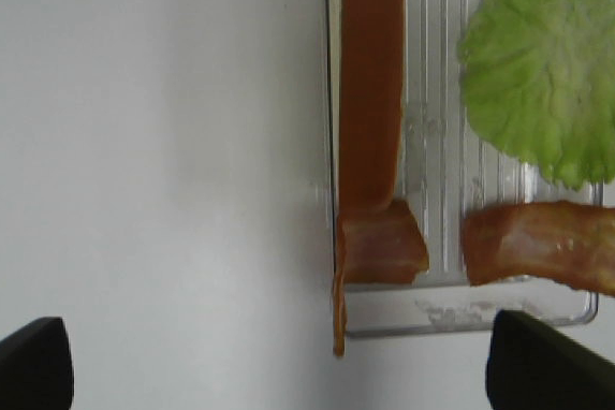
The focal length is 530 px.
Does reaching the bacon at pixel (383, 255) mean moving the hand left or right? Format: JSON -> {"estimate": "right"}
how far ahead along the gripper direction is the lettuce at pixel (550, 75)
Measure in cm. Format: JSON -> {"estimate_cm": 17.6}
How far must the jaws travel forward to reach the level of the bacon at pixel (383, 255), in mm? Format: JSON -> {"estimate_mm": 176}
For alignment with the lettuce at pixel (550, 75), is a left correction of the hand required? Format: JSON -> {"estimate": false}
